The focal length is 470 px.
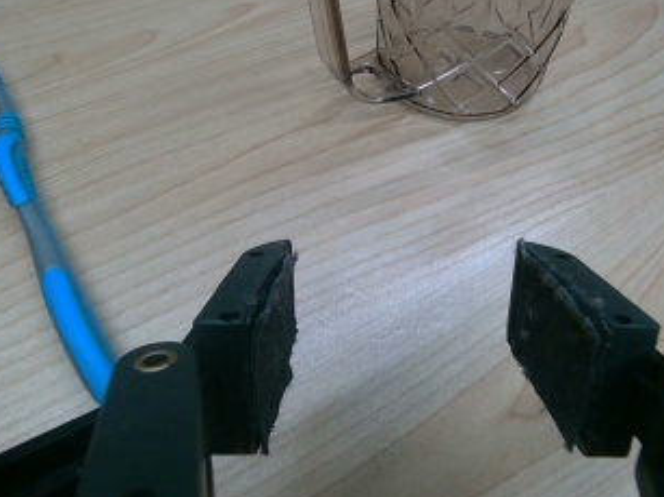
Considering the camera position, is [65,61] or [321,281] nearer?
[321,281]

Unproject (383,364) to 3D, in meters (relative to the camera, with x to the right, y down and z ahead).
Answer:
(0.015, 0.032, 0.130)

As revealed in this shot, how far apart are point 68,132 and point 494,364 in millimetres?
177

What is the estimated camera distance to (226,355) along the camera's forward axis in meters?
0.072

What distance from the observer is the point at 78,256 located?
154 millimetres

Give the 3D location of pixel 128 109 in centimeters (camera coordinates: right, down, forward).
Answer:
(-8.2, -5.7, 19.5)

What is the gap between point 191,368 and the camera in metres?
0.066

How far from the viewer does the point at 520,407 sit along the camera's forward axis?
12.2 centimetres

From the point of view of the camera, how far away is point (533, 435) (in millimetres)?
118

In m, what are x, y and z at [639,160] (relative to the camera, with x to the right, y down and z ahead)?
(0.117, -0.033, 0.172)

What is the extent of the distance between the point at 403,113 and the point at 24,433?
6.39 inches

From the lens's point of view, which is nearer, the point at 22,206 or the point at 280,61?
the point at 22,206

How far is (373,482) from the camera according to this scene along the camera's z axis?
113 mm

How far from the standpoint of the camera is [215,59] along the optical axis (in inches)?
8.41

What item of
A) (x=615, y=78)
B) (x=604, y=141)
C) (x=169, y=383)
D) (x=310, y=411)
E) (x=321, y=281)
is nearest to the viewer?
(x=169, y=383)

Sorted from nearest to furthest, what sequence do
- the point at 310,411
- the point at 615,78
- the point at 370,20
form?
the point at 310,411, the point at 615,78, the point at 370,20

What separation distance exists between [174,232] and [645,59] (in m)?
0.218

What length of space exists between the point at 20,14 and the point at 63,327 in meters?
0.193

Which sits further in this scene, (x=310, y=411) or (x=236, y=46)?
(x=236, y=46)

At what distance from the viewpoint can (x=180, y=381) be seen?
0.208ft

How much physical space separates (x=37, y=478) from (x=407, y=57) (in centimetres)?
16.4

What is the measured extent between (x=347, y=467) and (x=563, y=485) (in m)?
0.053

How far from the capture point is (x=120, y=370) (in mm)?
66
